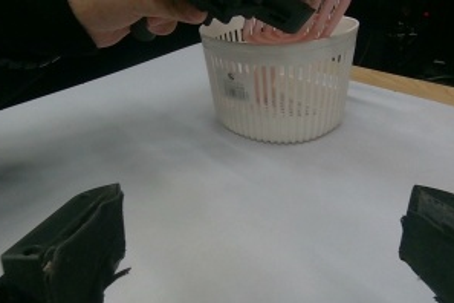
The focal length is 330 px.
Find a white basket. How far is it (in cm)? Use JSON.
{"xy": [280, 84], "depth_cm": 29.5}
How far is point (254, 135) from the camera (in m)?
0.342
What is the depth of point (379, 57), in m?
1.530
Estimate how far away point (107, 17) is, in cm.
24.4
